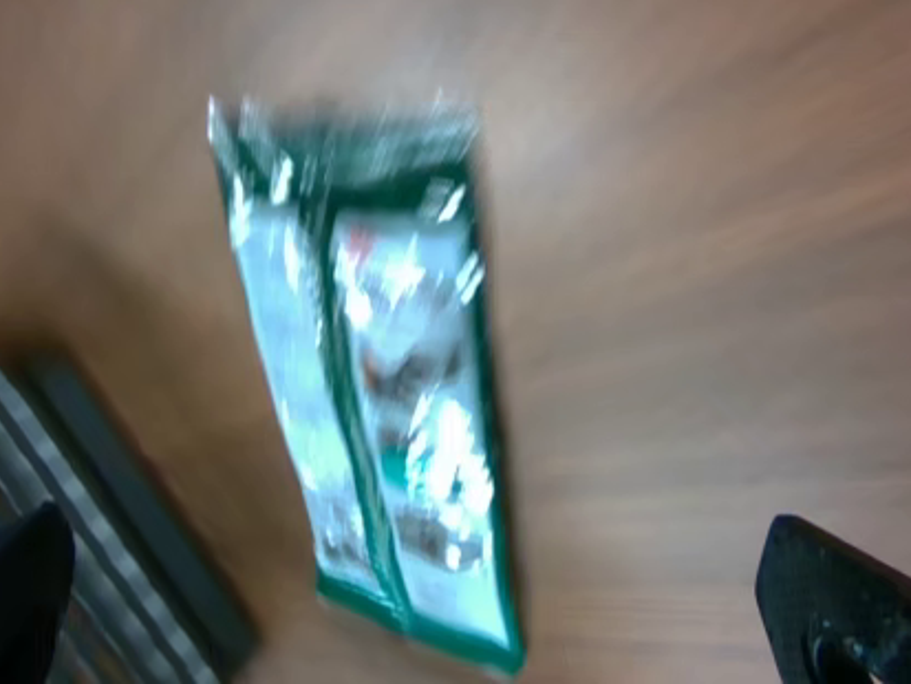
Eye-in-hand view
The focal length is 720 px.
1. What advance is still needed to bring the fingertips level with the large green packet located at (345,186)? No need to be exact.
21 centimeters
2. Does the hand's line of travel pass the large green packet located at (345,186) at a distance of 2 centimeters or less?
no
